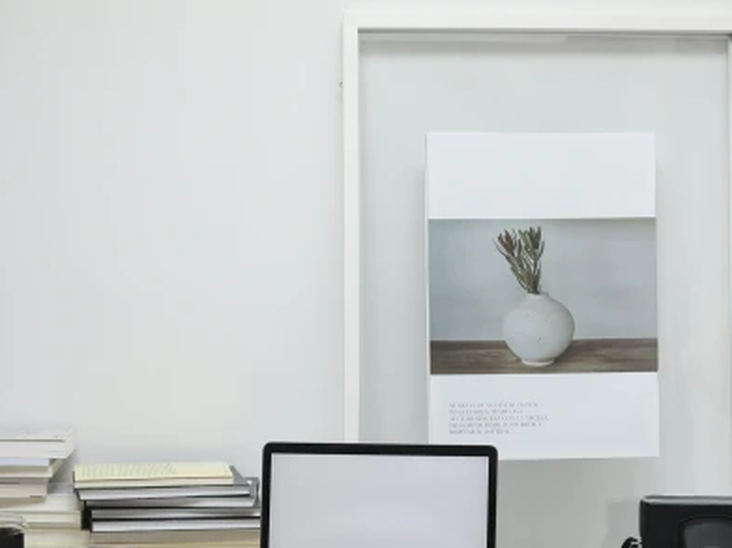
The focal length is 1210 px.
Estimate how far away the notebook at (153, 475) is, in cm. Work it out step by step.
Edge pixels: (72, 477), (233, 472)
Real size ≈ 24.8 cm
Size in the image = √((233 − 72)² + (477 − 472)²) = 161 px
Depth = focal length × real size ÷ size in the image = 1210 × 24.8 ÷ 161 = 186.4 cm
